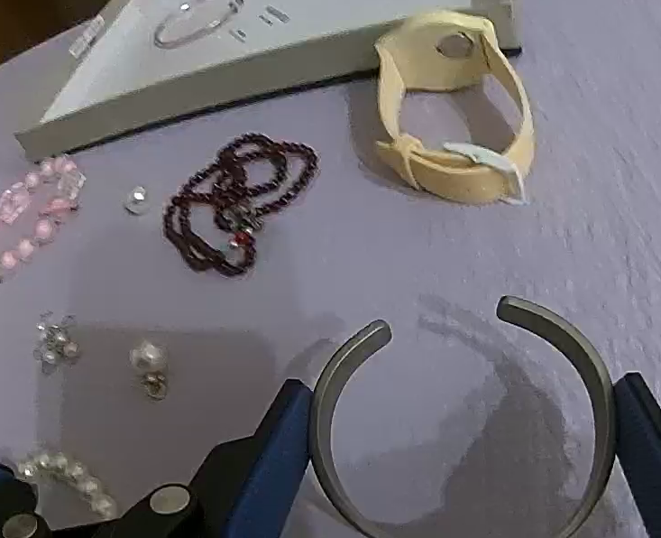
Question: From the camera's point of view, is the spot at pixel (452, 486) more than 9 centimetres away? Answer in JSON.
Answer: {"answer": true}

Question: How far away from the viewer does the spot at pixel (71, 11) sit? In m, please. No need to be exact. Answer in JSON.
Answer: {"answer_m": 1.84}

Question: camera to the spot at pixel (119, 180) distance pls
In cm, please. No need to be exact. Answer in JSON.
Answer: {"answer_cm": 27}

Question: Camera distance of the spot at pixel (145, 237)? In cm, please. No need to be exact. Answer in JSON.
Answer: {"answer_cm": 23}

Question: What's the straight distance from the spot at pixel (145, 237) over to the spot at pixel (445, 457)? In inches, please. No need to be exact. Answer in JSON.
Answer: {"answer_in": 6}

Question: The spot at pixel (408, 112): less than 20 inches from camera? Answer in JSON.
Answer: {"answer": true}

